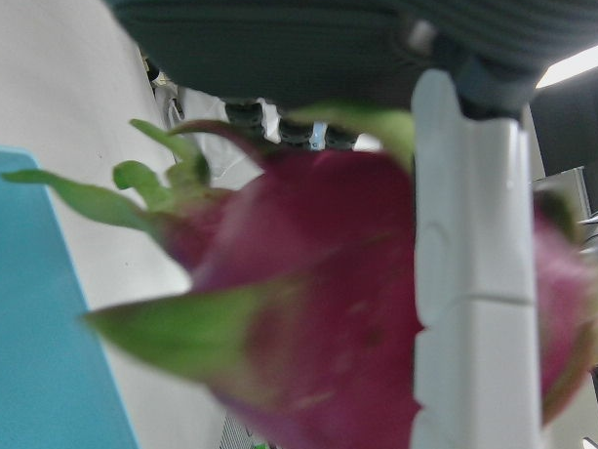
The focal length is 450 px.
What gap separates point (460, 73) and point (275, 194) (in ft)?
0.195

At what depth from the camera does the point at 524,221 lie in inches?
2.77

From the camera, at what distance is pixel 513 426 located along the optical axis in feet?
0.215

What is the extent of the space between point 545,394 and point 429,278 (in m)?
0.048

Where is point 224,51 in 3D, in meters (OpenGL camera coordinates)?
(-0.014, 0.033, -0.086)

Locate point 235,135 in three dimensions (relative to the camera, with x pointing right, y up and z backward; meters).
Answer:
(-0.020, 0.028, -0.142)

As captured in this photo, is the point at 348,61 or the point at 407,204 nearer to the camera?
the point at 348,61

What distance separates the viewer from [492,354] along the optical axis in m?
0.067

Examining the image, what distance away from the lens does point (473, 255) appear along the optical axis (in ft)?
0.227

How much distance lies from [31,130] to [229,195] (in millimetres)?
459

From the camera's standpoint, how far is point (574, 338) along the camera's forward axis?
0.100 m

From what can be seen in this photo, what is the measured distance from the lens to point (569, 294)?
0.100 meters

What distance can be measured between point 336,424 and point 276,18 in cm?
8.8

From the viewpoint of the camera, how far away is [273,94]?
10.0 cm

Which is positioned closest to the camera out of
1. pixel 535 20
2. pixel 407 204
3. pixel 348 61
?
pixel 535 20

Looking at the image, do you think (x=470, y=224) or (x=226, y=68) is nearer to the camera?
(x=470, y=224)

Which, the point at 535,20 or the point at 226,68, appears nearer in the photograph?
the point at 535,20

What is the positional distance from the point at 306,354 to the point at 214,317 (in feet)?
0.083

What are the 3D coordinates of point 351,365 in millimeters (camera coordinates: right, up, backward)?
(12, -33, -105)

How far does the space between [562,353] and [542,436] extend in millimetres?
18

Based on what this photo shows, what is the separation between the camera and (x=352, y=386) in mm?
105

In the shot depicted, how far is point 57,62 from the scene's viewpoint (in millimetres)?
617

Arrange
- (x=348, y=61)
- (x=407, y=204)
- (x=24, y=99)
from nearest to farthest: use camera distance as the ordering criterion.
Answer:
(x=348, y=61)
(x=407, y=204)
(x=24, y=99)
